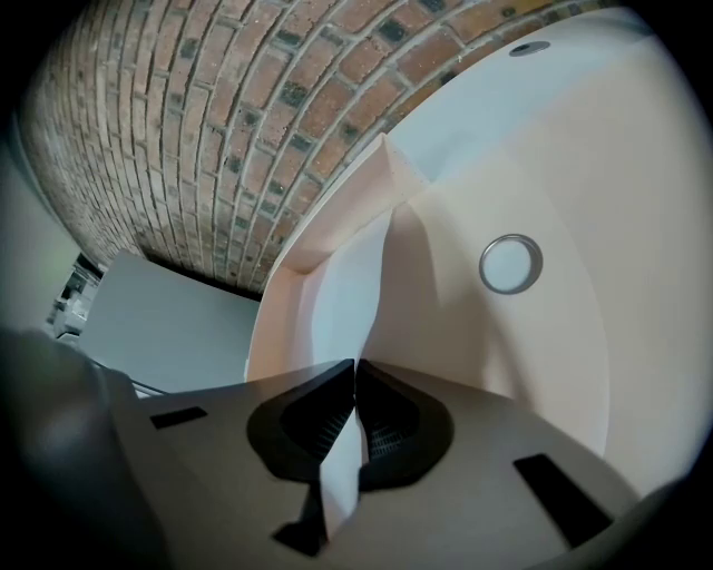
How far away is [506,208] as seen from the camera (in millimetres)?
64

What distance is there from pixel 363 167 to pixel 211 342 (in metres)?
0.801

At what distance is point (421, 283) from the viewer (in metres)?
0.094

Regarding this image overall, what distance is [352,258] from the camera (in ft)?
0.519

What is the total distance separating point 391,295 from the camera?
110 mm

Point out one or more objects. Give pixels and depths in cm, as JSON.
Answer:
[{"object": "round metal snap", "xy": [511, 264], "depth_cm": 5.8}, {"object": "folder", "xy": [348, 292], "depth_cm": 15.2}]

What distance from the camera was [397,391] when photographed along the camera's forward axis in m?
0.072

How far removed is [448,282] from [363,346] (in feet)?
0.229

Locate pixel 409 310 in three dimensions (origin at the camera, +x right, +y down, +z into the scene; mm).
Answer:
(29, 16, 95)

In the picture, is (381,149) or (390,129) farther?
(390,129)

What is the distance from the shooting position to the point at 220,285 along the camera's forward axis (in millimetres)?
704

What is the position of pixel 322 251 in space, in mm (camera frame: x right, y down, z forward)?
(-42, -35, 191)

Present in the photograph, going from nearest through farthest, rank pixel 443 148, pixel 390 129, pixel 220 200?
pixel 443 148, pixel 390 129, pixel 220 200

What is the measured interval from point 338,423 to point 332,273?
133 mm

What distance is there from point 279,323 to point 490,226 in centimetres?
21.4

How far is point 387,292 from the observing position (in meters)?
0.115

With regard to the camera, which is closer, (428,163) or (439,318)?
(439,318)

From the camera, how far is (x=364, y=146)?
0.256 metres
